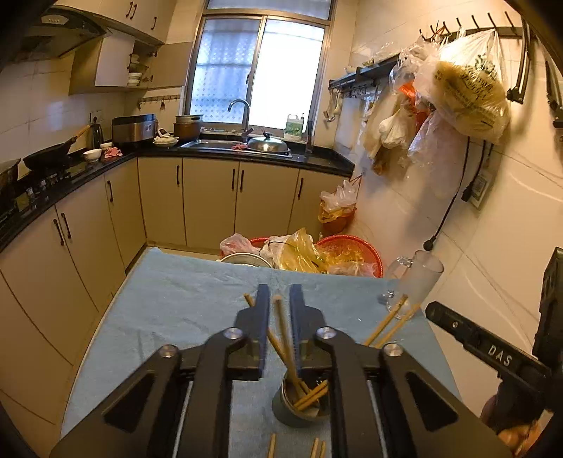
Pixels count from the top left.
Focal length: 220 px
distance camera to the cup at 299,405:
7.3 inches
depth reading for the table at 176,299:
14.6 inches
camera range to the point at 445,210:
20.6 inches
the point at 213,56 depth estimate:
53.1 inches
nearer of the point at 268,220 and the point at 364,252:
the point at 364,252
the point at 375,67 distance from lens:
28.1 inches
